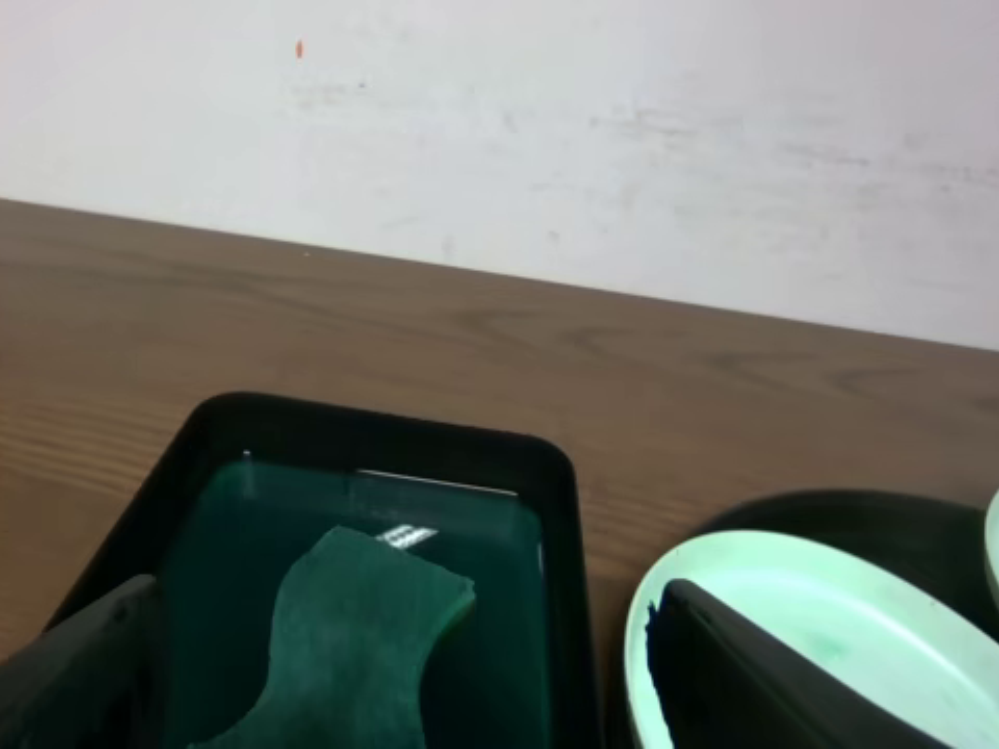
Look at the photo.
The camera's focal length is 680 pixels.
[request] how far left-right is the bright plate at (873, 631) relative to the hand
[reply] right 19.7cm
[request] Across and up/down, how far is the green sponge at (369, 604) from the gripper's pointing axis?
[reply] left 1.7cm, down 11.9cm
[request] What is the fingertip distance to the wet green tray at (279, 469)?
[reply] about 27.1cm
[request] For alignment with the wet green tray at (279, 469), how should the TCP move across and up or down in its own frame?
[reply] left 7.0cm, down 12.9cm
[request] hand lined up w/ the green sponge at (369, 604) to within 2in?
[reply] no
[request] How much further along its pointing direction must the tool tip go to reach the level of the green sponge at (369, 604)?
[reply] about 12.2cm
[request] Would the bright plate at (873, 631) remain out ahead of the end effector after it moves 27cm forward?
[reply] no
